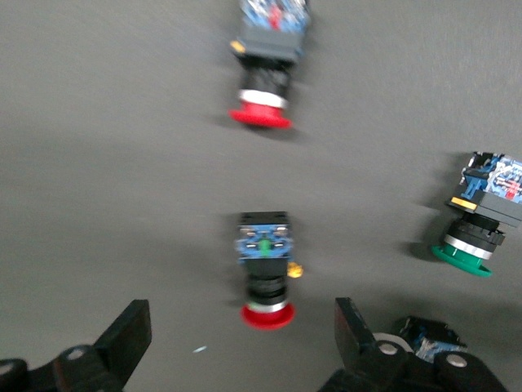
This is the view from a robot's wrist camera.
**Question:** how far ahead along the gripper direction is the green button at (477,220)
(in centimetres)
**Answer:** 4.6

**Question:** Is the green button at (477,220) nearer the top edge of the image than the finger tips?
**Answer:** yes

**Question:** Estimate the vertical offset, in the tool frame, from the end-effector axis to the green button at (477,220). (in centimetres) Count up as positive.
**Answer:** 4.5

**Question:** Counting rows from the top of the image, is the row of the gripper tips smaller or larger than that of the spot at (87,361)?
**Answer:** smaller

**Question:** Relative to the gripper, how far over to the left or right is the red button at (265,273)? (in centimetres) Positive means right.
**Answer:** 1.2

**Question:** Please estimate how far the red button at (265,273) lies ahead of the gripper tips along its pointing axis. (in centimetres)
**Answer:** 4.4

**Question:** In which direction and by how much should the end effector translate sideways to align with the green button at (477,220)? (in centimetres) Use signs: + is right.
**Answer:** 15.1

